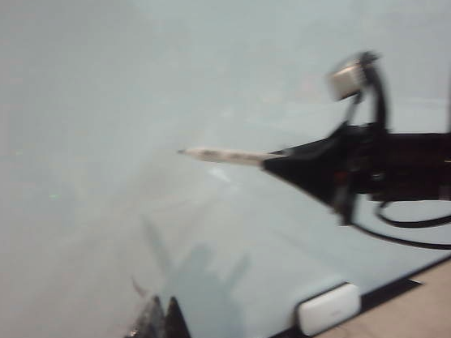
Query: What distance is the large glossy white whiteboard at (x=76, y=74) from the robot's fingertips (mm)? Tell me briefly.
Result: Close to 423 mm.
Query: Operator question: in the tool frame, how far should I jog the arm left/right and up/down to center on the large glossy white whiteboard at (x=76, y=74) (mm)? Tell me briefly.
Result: Shift 147 mm left and 48 mm down.
